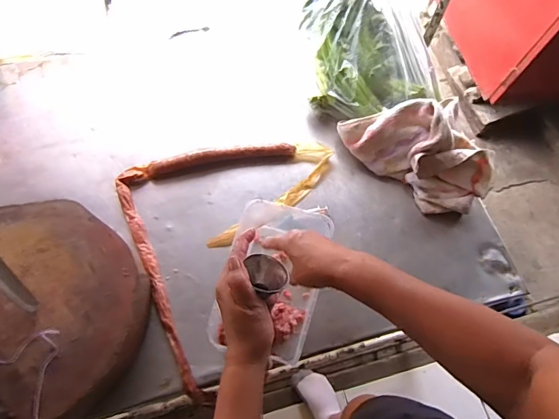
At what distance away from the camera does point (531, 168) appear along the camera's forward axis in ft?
5.252

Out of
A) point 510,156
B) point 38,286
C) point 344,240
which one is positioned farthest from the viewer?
point 510,156

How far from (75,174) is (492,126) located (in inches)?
57.25

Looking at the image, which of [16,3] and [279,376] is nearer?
[16,3]

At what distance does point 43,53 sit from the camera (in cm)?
93.8

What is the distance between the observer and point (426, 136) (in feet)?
2.558

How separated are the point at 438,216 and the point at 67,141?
731 mm

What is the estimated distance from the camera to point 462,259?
0.782m

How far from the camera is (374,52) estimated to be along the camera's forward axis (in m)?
0.827

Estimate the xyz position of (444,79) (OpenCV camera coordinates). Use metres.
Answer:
(0.662, -0.520, 1.732)

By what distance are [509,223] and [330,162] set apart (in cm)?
100.6

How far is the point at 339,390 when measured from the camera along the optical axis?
4.101ft

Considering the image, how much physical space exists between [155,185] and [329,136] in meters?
0.349

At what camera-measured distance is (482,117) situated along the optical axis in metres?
1.608

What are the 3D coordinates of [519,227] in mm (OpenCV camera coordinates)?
(847, 62, 1526)

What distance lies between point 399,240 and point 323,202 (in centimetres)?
15.6

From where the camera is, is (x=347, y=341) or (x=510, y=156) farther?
(x=510, y=156)

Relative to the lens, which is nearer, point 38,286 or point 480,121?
point 38,286

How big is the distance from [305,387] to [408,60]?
895mm

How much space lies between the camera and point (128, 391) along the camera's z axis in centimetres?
69.7

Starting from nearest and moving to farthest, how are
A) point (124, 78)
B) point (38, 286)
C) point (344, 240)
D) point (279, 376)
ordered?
point (38, 286), point (344, 240), point (124, 78), point (279, 376)

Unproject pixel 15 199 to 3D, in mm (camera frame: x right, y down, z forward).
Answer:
(-480, -17, 792)

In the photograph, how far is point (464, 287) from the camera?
772 millimetres
